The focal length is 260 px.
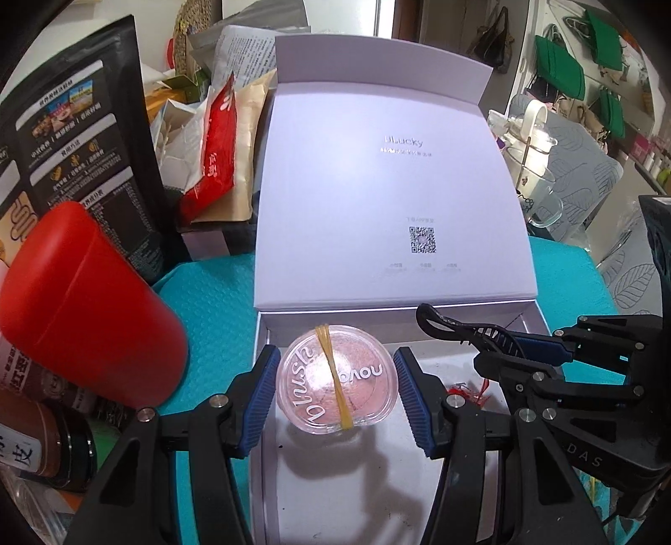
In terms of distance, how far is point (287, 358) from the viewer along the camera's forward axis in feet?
0.359

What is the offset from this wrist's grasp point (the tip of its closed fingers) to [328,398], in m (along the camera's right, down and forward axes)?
(-0.002, 0.014, -0.029)

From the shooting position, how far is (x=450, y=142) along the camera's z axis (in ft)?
0.618

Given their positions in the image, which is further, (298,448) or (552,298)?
(552,298)

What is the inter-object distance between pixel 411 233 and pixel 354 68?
17.7cm

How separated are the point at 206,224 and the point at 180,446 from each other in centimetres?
19.9

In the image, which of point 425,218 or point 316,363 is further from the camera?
point 425,218

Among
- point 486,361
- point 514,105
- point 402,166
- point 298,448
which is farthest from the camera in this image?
point 514,105

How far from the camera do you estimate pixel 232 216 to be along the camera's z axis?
19.9cm

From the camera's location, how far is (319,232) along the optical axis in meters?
0.164

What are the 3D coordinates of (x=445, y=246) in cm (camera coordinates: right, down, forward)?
(7.8, -2.6, 16.7)

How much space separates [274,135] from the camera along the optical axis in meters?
0.178

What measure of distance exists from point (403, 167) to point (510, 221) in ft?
0.339

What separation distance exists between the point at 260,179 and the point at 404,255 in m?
0.136

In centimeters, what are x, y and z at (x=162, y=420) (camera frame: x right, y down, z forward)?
(-5.9, 4.7, 6.5)

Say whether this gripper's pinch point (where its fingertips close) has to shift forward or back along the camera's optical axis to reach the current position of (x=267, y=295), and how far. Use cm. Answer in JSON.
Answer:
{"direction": "forward", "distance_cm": 2.5}

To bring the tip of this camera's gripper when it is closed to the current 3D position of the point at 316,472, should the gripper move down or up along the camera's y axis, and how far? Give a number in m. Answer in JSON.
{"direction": "down", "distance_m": 0.095}

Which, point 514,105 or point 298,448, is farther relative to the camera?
point 514,105

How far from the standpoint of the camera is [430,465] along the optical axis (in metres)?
0.144

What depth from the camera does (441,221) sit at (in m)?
0.171

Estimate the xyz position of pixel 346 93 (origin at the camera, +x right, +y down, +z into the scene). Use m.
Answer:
(0.012, -0.179, 0.193)

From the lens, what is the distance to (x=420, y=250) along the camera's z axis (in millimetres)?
165

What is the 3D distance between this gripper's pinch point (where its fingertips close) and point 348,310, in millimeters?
34

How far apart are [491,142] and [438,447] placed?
26.6 centimetres

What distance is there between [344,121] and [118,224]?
8.13 inches

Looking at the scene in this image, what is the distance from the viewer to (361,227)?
0.166m

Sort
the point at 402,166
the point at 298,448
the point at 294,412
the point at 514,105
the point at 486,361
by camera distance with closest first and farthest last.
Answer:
the point at 294,412 → the point at 486,361 → the point at 298,448 → the point at 402,166 → the point at 514,105
